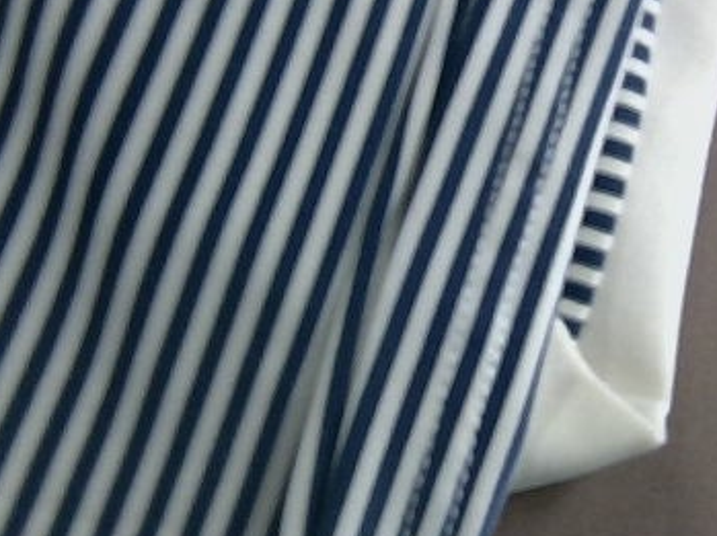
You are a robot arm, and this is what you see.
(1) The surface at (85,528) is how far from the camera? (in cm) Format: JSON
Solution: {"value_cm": 14.7}
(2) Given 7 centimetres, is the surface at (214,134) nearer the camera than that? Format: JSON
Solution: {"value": false}
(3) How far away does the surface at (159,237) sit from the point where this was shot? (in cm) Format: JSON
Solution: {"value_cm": 15.2}
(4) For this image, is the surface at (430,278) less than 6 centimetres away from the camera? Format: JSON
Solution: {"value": false}
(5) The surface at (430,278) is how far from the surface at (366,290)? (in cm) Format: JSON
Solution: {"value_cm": 1.1}
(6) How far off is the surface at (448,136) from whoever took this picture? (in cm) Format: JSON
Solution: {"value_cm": 15.9}
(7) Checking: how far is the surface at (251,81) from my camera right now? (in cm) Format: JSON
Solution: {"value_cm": 15.6}
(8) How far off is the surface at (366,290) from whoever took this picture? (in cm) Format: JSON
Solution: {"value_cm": 15.4}
